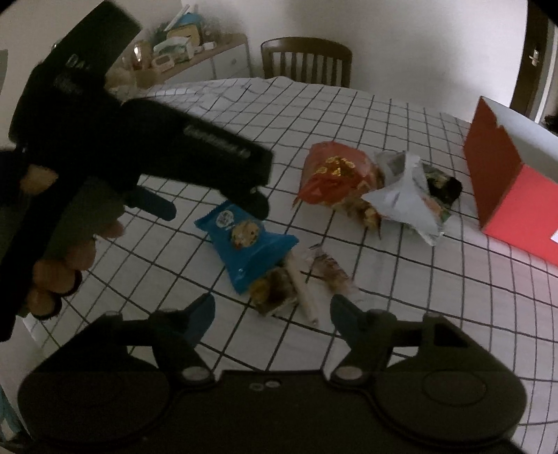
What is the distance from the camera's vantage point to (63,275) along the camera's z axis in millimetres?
99

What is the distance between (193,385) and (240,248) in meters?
0.176

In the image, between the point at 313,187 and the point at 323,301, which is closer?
the point at 323,301

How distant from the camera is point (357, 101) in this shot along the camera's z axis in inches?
17.80

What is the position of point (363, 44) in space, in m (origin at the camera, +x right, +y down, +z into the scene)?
(0.383, -0.824, 0.831)

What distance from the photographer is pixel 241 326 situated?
0.673 ft

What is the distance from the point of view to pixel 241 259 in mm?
223

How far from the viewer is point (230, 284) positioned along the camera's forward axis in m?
0.231

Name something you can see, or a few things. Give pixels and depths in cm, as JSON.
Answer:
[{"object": "brown slatted wooden chair", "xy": [307, 61], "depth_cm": 96.7}, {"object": "cluttered side cabinet", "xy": [195, 59], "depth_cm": 78.4}, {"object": "pale stick-shaped snack", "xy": [305, 293], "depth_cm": 21.0}]

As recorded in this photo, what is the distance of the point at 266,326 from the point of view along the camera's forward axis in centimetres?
20.4

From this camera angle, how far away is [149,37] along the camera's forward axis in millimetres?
757

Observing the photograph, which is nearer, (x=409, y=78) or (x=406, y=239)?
(x=406, y=239)

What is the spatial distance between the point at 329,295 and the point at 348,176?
10.9cm

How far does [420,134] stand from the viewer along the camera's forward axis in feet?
1.212

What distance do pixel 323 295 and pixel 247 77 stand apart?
123.4 centimetres

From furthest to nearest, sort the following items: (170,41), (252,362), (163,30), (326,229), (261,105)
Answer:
1. (163,30)
2. (170,41)
3. (261,105)
4. (326,229)
5. (252,362)

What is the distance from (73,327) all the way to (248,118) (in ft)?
1.363

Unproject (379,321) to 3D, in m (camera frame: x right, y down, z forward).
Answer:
(0.037, 0.029, 0.083)
